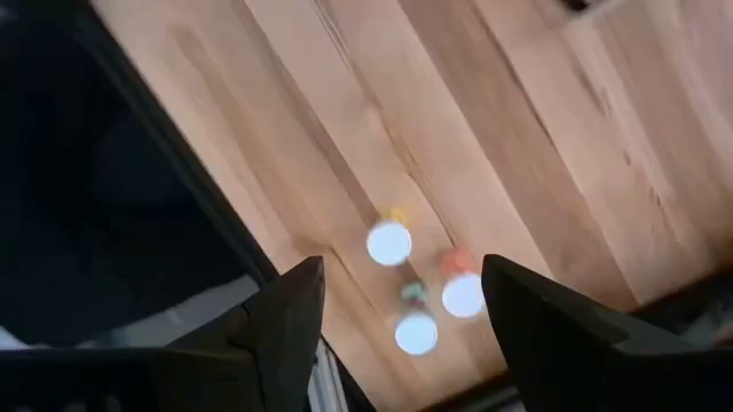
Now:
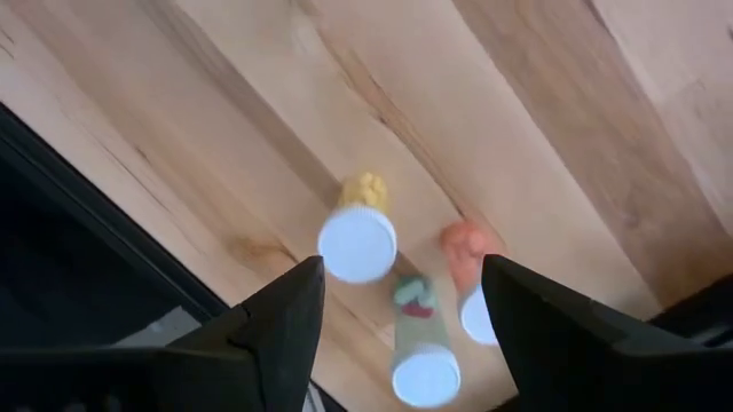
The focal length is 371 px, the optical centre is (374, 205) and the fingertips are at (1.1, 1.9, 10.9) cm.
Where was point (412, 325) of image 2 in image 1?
[410, 314]
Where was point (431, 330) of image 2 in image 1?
[422, 319]
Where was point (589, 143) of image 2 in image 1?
[538, 208]
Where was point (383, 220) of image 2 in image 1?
[406, 231]
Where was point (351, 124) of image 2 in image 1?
[391, 175]
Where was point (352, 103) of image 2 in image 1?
[394, 163]
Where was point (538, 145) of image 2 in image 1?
[506, 204]
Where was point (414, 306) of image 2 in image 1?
[413, 301]
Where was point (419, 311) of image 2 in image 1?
[416, 305]
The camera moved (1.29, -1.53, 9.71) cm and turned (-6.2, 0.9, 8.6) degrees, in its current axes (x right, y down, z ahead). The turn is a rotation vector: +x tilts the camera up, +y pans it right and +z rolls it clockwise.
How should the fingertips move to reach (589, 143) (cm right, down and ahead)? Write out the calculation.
Same point in image 1: (538, 208)
Lens distortion: small
Without the rotation = (538, 208) rotated by (6.2, -0.9, -8.6) degrees = (528, 144)
Shift in x = 528 - 589 = -61 px
Pixels from centre = 528 - 374 = 154 px
Depth = (focal length · move right - pixels from centre · move ahead) / shift = (371 · 1.29 - 154 · 9.71) / (-61) = (478.59 - 1495.34) / (-61) = -1016.75 / (-61) = 16.7 cm
Right of the camera = (x - centre x) · depth / focal length = (589 - 374) · 16.7 / 371 = 9.7 cm
Down from the camera = (y - centre y) · depth / focal length = (143 - 205) · 16.7 / 371 = -2.8 cm
From the fingertips = (right, down, depth) - fingertips = (9.7, -2.8, 16.7) - (1.1, 1.9, 10.9) = (8.6, -4.7, 5.8) cm
Between the fingers? no
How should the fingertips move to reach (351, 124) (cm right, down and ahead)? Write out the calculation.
Same point in image 1: (391, 175)
Lens distortion: small
Without the rotation = (391, 175) rotated by (6.2, -0.9, -8.6) degrees = (378, 132)
Shift in x = 378 - 351 = 27 px
Pixels from centre = 378 - 374 = 4 px
Depth = (focal length · move right - pixels from centre · move ahead) / shift = (371 · 1.29 - 4 · 9.71) / 27 = (478.59 - 38.84) / 27 = 439.75 / 27 = 16.3 cm
Right of the camera = (x - centre x) · depth / focal length = (351 - 374) · 16.3 / 371 = -1.0 cm
Down from the camera = (y - centre y) · depth / focal length = (124 - 205) · 16.3 / 371 = -3.6 cm
From the fingertips = (right, down, depth) - fingertips = (-1.0, -3.6, 16.3) - (1.1, 1.9, 10.9) = (-2.1, -5.5, 5.4) cm
Between the fingers? no
